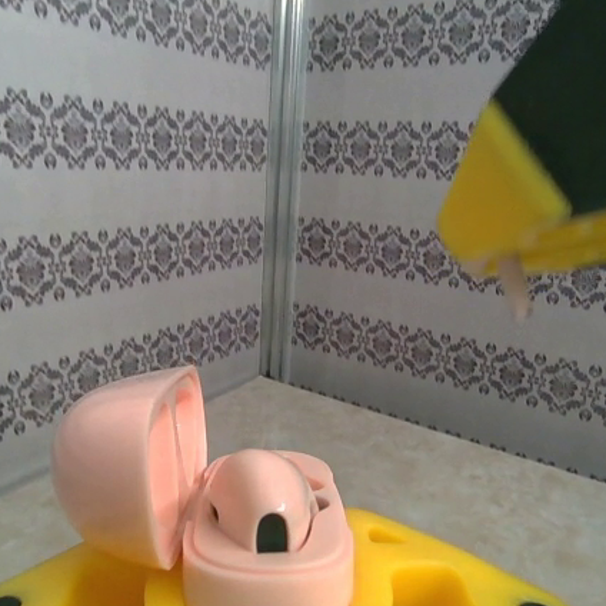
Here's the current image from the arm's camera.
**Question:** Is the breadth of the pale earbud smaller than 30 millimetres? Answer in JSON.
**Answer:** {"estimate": true}

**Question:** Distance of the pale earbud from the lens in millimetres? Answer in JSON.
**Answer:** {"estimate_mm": 65}

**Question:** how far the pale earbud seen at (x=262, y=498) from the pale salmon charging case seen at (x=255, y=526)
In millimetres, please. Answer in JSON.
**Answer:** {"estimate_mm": 3}

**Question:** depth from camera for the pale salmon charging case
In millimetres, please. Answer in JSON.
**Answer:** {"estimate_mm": 64}

